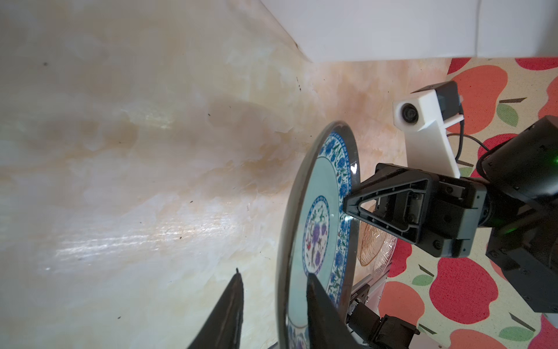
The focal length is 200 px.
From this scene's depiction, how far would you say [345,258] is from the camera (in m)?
0.208

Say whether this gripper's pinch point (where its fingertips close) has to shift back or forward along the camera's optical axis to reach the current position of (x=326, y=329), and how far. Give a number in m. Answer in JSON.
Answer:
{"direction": "back", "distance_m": 0.032}

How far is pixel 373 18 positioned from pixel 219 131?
0.126 meters

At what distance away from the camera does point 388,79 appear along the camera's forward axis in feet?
1.106

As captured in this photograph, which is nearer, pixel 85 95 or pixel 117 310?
pixel 85 95

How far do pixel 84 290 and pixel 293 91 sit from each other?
22.2 cm

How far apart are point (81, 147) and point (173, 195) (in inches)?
2.32

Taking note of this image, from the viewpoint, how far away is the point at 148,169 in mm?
135

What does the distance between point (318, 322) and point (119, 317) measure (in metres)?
0.160

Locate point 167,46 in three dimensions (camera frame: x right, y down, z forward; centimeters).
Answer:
(-6.8, -7.4, 12.4)

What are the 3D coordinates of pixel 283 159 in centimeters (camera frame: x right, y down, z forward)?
(1.0, -1.2, 21.8)

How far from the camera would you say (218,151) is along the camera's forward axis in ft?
0.543

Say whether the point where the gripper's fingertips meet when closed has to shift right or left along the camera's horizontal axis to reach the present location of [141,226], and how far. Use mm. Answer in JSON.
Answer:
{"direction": "left", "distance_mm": 95}

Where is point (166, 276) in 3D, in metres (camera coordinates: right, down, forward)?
(-0.090, 0.082, 0.162)

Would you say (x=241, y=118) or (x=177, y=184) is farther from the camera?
(x=241, y=118)

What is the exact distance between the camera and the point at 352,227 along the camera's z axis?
215 mm

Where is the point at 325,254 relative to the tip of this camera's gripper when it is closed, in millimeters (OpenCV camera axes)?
(46, 19, 80)

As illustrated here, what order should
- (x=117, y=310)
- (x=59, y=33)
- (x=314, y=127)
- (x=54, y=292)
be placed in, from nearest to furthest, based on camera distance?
(x=59, y=33), (x=54, y=292), (x=117, y=310), (x=314, y=127)

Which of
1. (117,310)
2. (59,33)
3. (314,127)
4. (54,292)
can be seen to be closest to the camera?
(59,33)

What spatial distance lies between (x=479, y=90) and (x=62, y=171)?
2.866ft

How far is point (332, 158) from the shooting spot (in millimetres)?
156

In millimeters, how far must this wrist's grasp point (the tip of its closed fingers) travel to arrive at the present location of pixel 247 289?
163

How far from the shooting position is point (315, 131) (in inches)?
9.55

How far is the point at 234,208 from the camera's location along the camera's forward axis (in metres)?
0.190

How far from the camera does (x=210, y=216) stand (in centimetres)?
17.5

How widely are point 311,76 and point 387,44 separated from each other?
0.300ft
